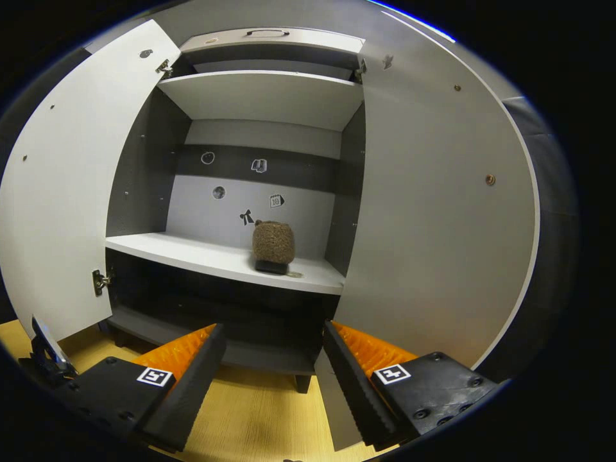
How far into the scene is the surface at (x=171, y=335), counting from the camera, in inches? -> 11.4 inches or so.
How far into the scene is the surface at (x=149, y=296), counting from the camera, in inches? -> 15.6 inches or so.
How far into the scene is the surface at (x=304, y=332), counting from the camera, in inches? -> 17.4 inches or so.
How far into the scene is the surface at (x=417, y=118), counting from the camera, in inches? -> 6.5 inches or so.
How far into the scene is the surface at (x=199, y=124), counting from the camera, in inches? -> 20.3 inches or so.
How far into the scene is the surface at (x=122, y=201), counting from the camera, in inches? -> 11.6 inches or so.
